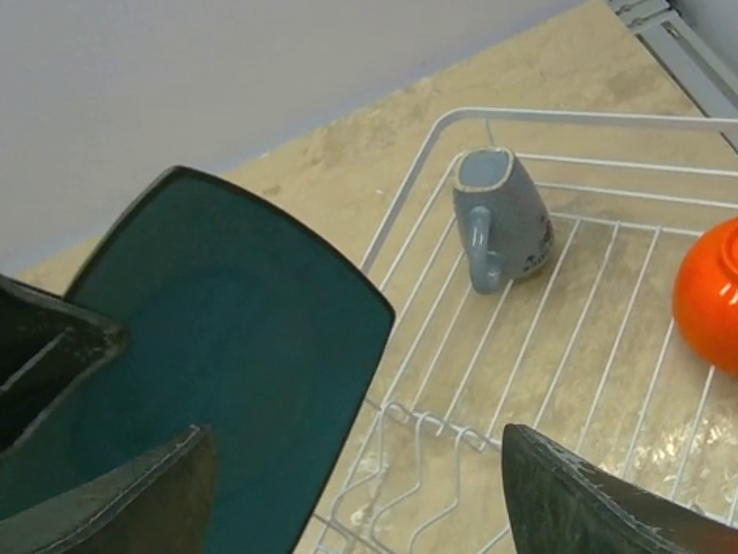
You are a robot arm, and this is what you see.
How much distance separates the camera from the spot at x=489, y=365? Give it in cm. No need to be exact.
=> roughly 51 cm
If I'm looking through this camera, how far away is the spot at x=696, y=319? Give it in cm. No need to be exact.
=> roughly 41 cm
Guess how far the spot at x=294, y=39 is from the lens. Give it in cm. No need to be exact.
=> roughly 71 cm
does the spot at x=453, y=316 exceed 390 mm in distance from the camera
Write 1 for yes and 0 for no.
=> 1
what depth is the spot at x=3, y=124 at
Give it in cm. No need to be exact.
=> roughly 73 cm
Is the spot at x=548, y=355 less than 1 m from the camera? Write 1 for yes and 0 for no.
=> 1
